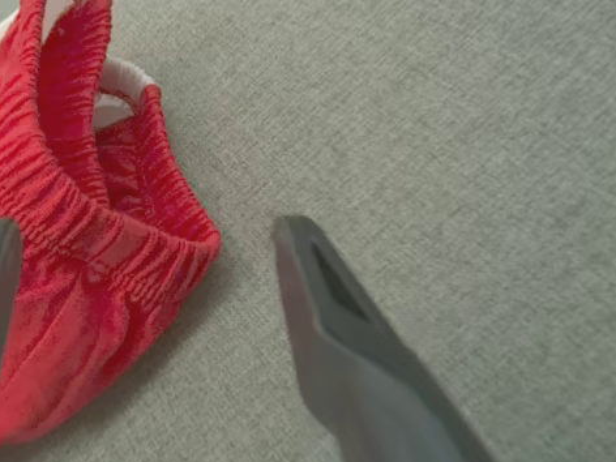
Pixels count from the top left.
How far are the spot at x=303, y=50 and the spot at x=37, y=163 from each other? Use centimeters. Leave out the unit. 9.1
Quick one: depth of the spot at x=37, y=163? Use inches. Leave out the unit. 5.1
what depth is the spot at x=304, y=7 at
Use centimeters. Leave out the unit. 19.8
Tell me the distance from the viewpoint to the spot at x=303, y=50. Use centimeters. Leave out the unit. 19.0
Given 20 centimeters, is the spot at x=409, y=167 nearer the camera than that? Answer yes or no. Yes.
